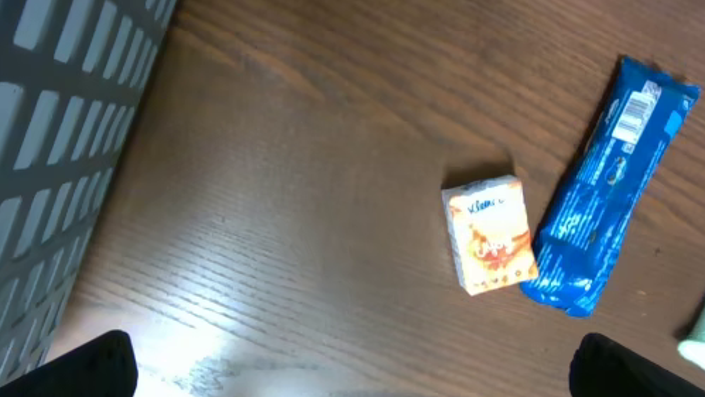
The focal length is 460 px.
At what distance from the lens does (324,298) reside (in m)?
0.334

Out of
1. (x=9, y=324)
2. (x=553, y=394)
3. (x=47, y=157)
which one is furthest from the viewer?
(x=553, y=394)

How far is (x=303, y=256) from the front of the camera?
0.328m

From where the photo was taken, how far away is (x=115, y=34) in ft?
0.667

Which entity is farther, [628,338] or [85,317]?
[628,338]

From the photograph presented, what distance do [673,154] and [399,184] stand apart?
0.733ft

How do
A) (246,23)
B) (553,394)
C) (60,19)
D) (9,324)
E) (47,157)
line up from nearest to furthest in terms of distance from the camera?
(60,19), (47,157), (9,324), (246,23), (553,394)

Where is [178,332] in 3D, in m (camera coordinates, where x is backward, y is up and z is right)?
(-0.322, -0.095, -0.122)

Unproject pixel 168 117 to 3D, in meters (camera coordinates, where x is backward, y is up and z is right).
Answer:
(-0.305, 0.054, -0.123)

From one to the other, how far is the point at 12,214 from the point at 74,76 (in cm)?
5.6

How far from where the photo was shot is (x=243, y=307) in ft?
1.071

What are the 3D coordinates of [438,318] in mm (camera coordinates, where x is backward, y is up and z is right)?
(-348, -91, 65)

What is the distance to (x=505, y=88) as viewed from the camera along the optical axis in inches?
13.17

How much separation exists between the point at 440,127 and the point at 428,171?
33 millimetres

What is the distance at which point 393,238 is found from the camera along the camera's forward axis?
336 mm

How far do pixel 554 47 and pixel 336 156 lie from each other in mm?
180

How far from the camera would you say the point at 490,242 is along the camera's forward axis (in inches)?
12.39

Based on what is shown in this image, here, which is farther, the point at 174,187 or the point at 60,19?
the point at 174,187

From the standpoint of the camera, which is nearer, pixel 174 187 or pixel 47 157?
pixel 47 157

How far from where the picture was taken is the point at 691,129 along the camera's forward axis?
36.0 cm

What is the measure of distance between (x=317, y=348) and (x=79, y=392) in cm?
27.2

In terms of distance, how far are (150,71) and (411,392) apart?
29.7 centimetres

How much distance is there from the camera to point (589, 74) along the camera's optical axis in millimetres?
343
